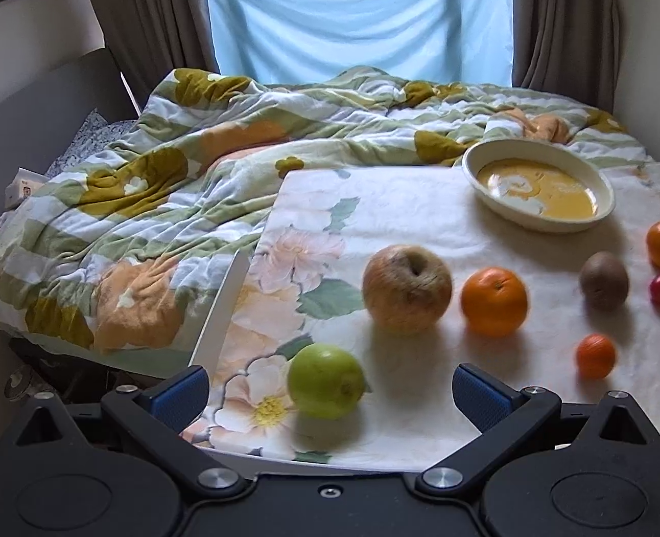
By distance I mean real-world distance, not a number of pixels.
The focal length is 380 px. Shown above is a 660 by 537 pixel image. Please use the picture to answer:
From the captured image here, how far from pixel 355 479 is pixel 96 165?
1092 millimetres

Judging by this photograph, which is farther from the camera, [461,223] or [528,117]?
[528,117]

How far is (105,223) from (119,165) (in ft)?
0.733

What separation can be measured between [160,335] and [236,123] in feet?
1.940

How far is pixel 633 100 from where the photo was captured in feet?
3.206

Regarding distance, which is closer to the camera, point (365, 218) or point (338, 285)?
point (338, 285)

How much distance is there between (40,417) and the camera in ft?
0.233

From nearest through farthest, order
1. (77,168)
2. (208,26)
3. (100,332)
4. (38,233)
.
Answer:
(100,332)
(38,233)
(77,168)
(208,26)

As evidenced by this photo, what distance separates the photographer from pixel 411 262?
0.920 ft

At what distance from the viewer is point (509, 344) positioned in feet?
0.910

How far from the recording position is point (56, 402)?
0.250 ft

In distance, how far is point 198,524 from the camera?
48mm

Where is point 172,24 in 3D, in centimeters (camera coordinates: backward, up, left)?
(-119.7, 97.4, 62.2)

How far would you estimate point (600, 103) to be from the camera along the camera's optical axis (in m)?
1.176

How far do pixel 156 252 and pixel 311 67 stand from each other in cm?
116.5

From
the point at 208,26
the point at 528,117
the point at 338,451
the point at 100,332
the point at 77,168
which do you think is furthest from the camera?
the point at 208,26

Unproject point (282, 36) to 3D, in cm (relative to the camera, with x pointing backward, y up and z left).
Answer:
(-141.3, 99.9, 20.2)

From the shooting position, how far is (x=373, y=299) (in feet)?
0.892

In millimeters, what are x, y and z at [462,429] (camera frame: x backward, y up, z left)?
(-234, -110, -91)

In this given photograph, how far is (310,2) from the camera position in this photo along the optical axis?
1.305m

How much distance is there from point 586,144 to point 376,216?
0.857 meters

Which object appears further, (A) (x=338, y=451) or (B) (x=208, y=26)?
(B) (x=208, y=26)

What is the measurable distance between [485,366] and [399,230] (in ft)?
0.579
